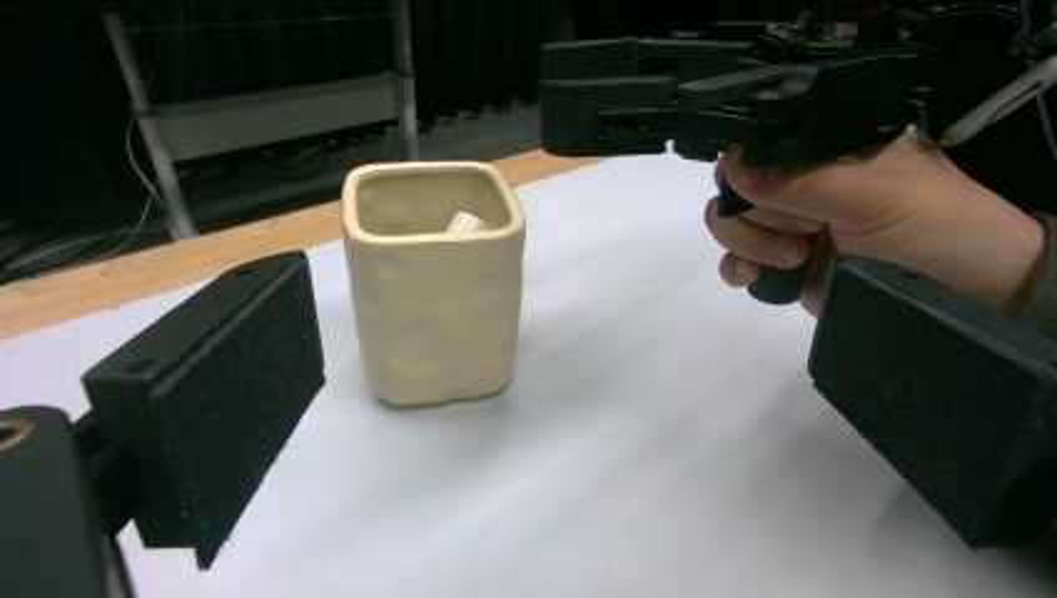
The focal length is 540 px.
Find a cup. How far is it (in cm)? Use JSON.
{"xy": [432, 285], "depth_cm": 24.6}
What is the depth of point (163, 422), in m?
0.060
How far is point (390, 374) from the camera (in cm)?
27.4
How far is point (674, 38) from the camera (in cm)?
23.3
